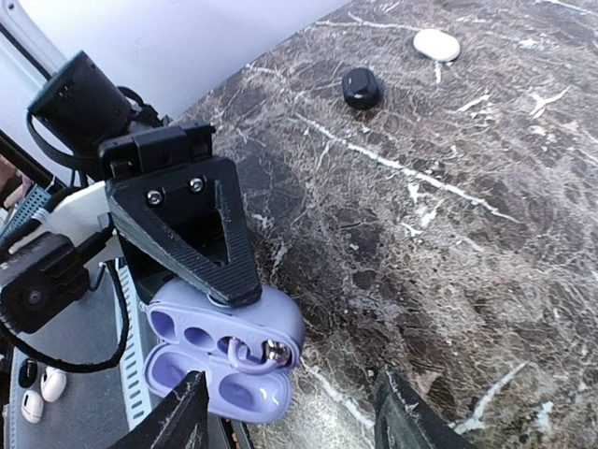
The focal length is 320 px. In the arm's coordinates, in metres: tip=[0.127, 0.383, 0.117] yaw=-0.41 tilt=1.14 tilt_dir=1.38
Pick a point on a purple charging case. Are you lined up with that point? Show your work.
Purple charging case: at (196, 327)
Where the gripper would land if lowered vertically: (369, 406)
Error right in the image ~ -0.038 m
Error up in the image ~ 0.024 m
Image right, in the arm's axes = (cos(yaw), sin(yaw)) = (cos(-0.41), sin(-0.41)) = (0.917, -0.399)
Image up, in the arm's axes = (-sin(yaw), cos(yaw)) = (0.399, 0.917)
Move = error right * image right + error up * image up = -0.038 * (0.917, -0.399) + 0.024 * (0.399, 0.917) = (-0.025, 0.037) m
Target = tip + move = (0.127, 0.383) + (-0.025, 0.037) = (0.102, 0.420) m
Length of the move = sqrt((-0.025)**2 + 0.037**2) = 0.045 m
Lined up (within 0.02 m)? 0.045 >= 0.02, so no
